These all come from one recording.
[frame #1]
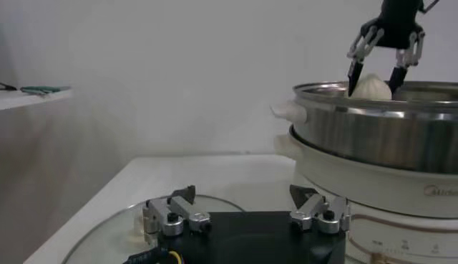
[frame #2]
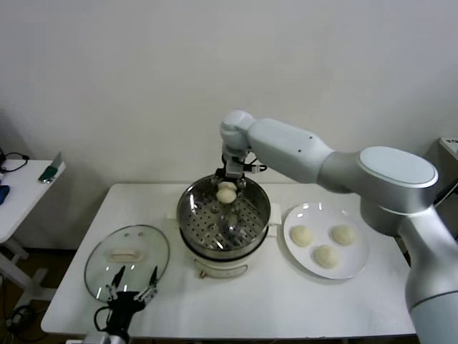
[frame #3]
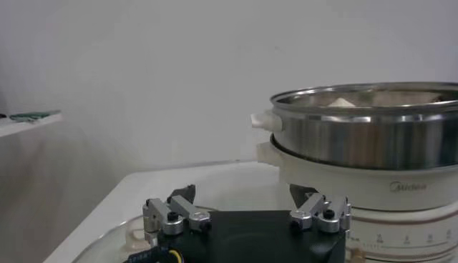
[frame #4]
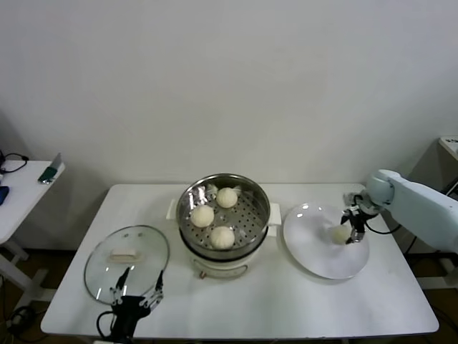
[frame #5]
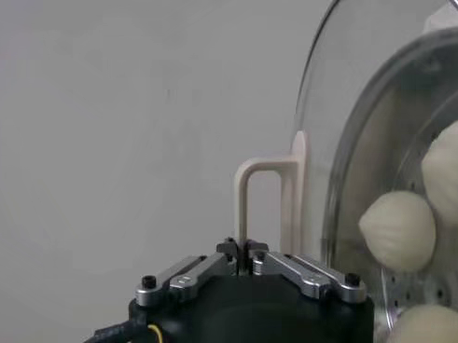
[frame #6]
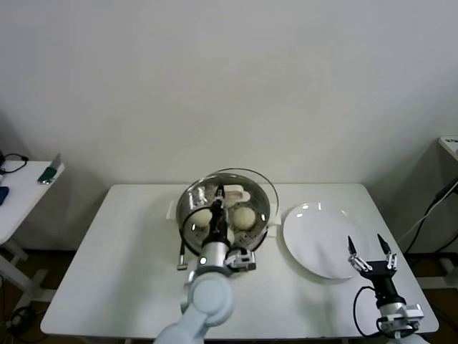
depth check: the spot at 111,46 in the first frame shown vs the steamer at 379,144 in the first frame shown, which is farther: the spot at 111,46 in the first frame shown
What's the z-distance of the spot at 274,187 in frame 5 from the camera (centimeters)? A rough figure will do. 51 cm
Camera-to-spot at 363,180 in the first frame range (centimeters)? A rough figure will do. 27 cm
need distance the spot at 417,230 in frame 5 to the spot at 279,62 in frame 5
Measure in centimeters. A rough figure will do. 34 cm
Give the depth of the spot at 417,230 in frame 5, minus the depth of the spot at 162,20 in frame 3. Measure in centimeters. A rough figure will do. -34 cm
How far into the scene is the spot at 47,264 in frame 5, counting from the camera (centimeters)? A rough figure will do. 52 cm
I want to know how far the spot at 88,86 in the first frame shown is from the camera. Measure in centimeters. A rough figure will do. 65 cm
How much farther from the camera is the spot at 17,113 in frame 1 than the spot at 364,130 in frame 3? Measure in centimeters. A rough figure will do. 41 cm
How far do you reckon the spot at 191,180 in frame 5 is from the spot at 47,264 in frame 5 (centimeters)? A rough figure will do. 29 cm
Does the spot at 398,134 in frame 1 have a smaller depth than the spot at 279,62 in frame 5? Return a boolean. true
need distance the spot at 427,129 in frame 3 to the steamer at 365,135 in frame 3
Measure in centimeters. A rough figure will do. 6 cm
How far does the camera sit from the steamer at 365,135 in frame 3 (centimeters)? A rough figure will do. 26 cm
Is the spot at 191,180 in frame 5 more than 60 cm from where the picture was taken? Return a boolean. false
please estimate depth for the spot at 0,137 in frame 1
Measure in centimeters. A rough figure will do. 69 cm
